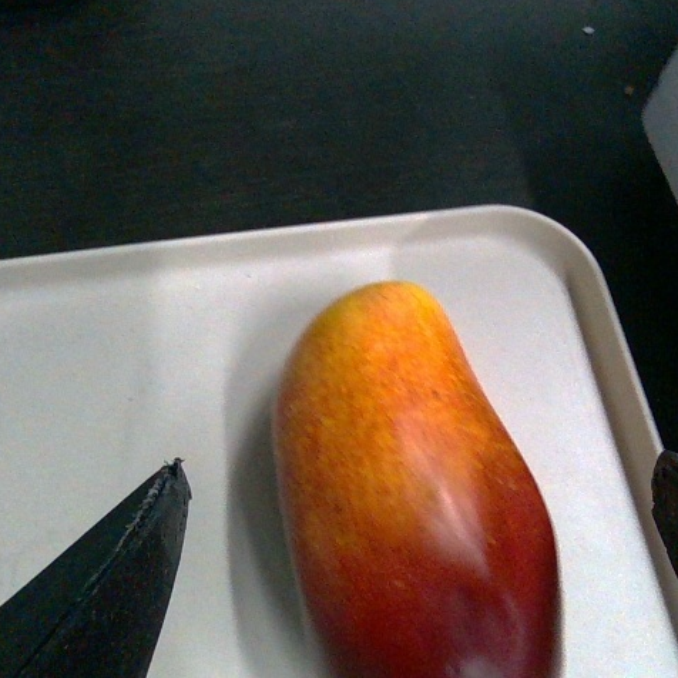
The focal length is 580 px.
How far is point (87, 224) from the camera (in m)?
0.217
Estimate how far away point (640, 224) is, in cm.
21.2
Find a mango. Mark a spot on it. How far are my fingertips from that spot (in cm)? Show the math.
Where the fingertips would meet: at (416, 478), depth ≈ 10.0 cm
Mango: at (416, 493), depth ≈ 11.5 cm
Ahead = object depth - fingertip depth = 11.5 - 10.0 = 1.5 cm
Right of the fingertips ≈ 0.1 cm
Down from the fingertips ≈ 0.6 cm
Total distance = √(ahead² + right² + down²) = √(1.5² + 0.1² + 0.6²) = 1.6 cm
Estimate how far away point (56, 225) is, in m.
0.217
